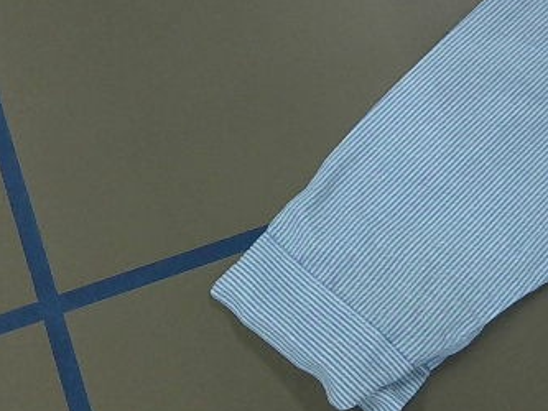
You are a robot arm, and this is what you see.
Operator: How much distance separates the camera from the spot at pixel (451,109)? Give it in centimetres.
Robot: approximately 43.0 cm
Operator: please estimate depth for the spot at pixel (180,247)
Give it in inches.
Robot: approximately 16.2 in
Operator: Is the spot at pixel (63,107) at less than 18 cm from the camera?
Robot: no
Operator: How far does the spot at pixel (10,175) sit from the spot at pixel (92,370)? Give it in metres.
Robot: approximately 0.113 m
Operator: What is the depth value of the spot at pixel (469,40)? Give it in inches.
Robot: approximately 17.3 in
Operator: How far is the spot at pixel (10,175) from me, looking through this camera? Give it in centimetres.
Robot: approximately 42.0 cm
